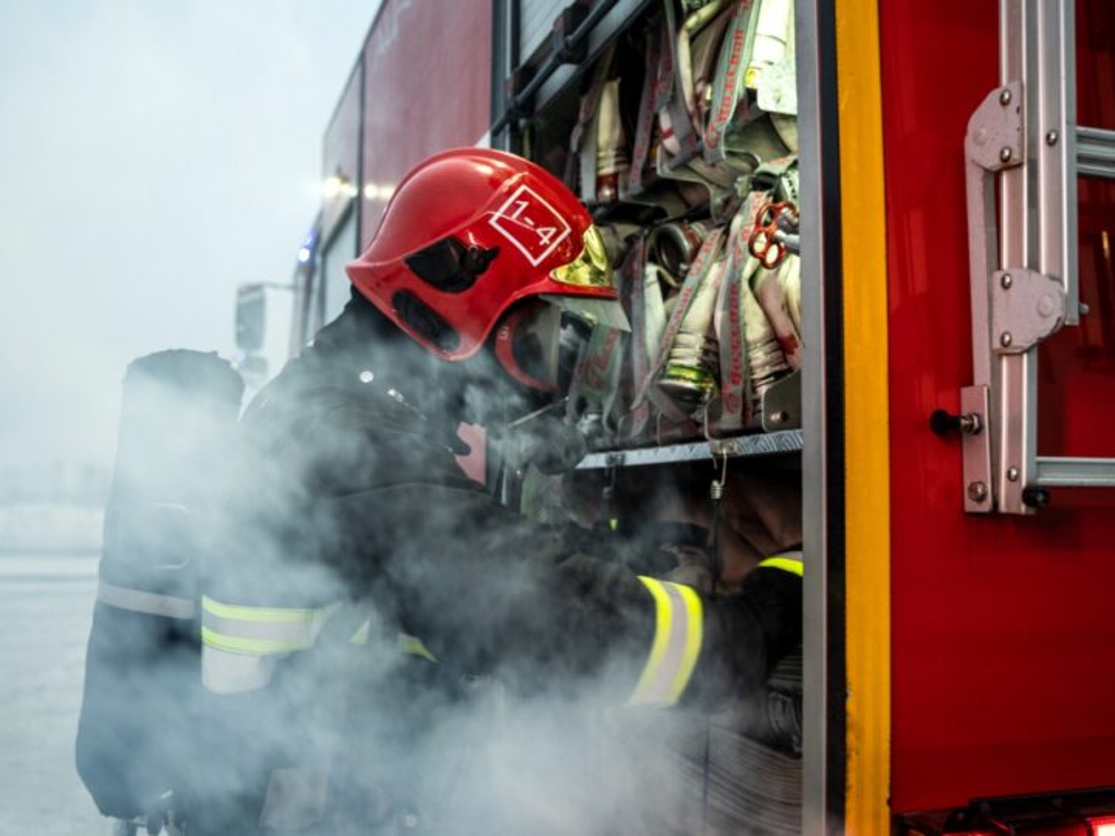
The firefighter: how wide?
A) 1.39 metres B) 0.64 metres C) 0.29 metres
B) 0.64 metres
Depth reading at the metal shelf rail?
A) 2.90 metres B) 1.75 metres
B) 1.75 metres
Quick check: how far is the red firefighter helmet at x=480, y=251 from the metal shelf rail at x=699, y=451?
A) 0.59 metres B) 0.37 metres C) 0.23 metres D) 0.93 metres
B) 0.37 metres
Grasp planning: width of the red firefighter helmet?
A) 0.14 metres B) 0.40 metres C) 0.28 metres D) 0.20 metres
C) 0.28 metres
